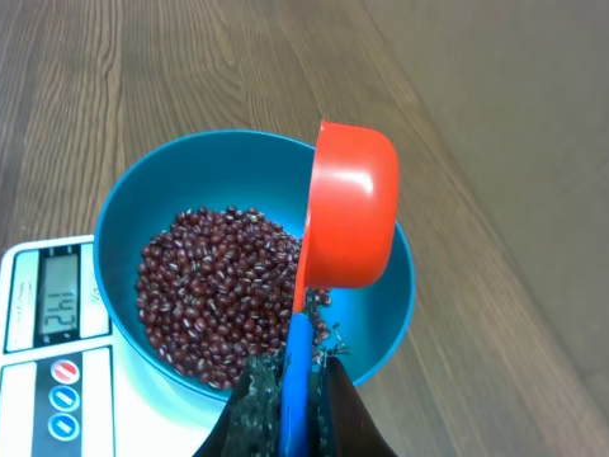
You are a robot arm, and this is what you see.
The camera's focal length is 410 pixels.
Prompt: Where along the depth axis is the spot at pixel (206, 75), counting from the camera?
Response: Approx. 45.1 cm

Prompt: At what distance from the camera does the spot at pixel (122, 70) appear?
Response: Approx. 41.4 cm

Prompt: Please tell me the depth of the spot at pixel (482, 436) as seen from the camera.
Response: Approx. 29.9 cm

